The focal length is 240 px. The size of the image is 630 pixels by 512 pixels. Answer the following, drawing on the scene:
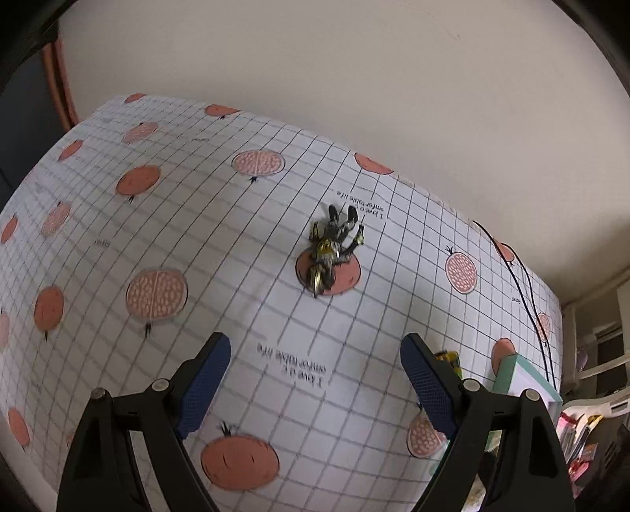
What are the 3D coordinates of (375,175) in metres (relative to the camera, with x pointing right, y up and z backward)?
(0.093, 0.144, -0.338)

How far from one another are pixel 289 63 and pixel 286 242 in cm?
31.7

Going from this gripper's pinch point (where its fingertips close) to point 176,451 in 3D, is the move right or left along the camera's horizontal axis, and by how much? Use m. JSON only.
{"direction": "left", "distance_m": 0.036}

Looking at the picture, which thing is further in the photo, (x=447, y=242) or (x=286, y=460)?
(x=447, y=242)

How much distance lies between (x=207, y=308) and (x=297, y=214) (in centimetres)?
14.8

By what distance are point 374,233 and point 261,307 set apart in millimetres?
163

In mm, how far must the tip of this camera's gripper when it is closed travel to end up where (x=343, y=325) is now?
110

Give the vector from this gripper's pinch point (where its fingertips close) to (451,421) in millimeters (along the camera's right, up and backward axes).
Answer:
(46, -16, 71)

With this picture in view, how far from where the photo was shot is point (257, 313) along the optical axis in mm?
223

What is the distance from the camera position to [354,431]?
19.1cm

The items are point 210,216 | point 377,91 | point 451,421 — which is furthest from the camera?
point 377,91

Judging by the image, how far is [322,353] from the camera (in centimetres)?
21.9

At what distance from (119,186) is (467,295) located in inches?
20.31

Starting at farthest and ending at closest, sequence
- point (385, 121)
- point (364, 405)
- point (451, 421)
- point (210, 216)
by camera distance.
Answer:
point (385, 121) → point (210, 216) → point (364, 405) → point (451, 421)

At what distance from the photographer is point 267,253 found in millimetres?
251

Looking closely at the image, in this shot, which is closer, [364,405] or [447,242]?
[364,405]

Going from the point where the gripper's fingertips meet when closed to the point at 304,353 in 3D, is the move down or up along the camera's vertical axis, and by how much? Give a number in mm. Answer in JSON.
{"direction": "down", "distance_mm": 42}

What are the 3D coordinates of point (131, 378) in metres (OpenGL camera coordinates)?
(-0.175, -0.103, -0.166)

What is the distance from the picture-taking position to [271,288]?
0.236m

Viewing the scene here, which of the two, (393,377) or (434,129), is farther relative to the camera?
(434,129)

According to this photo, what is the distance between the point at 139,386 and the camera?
0.166 meters

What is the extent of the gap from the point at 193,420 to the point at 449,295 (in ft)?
0.999

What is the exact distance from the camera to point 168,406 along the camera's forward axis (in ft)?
0.202

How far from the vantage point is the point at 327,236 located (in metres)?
0.246

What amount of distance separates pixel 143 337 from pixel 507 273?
20.86 inches

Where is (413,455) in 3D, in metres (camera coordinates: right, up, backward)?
(0.106, -0.196, -0.186)

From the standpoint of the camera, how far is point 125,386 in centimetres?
16.0
